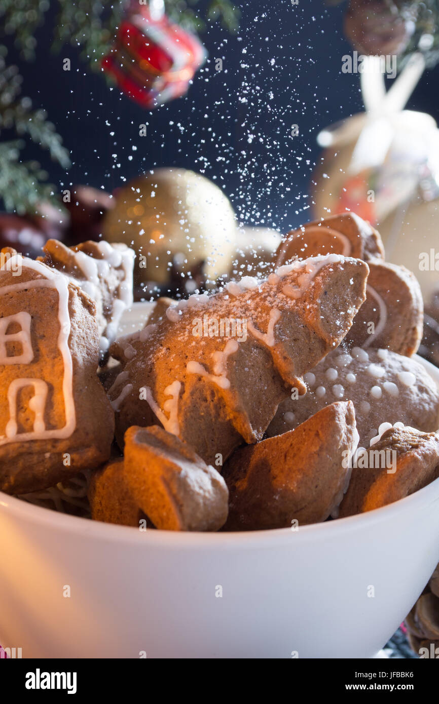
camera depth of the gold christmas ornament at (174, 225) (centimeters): 43.6
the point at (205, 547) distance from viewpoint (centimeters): 24.8
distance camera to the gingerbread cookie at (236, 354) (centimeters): 28.2
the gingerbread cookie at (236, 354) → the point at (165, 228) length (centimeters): 17.3
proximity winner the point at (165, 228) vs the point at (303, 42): point at (303, 42)
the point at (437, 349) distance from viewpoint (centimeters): 42.9
